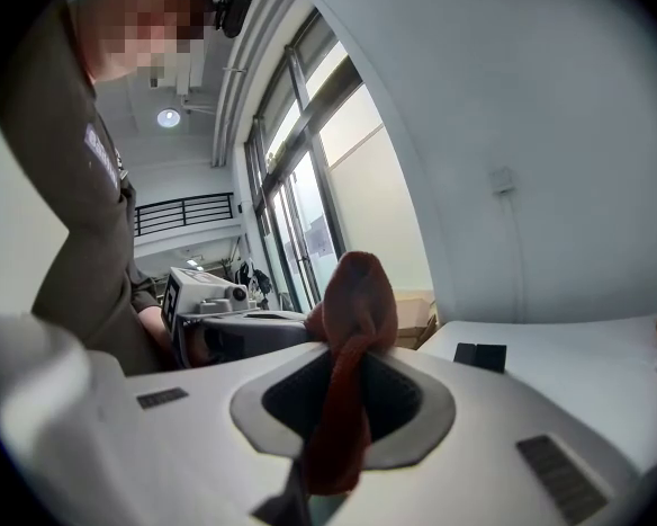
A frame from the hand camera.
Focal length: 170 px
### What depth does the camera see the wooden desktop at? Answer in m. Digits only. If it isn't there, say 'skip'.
skip

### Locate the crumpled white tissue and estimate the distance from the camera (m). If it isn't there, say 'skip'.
skip

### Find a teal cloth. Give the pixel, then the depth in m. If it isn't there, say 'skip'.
skip

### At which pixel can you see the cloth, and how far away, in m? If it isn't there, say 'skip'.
(350, 342), 0.10m

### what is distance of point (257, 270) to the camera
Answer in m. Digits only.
3.20

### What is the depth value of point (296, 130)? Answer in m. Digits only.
1.63

